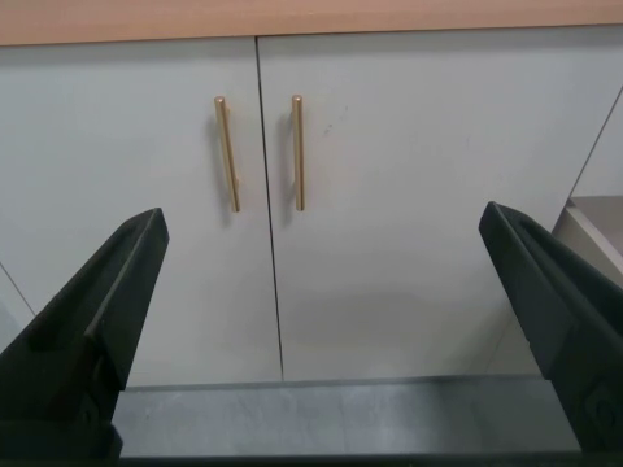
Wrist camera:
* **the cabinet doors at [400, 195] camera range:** 55 centimetres.
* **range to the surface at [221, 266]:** 61 centimetres.
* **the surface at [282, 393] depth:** 90 centimetres.
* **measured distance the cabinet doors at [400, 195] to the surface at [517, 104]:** 16 centimetres.
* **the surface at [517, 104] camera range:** 48 centimetres.
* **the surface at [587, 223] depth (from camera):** 60 centimetres.
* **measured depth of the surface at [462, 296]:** 70 centimetres.
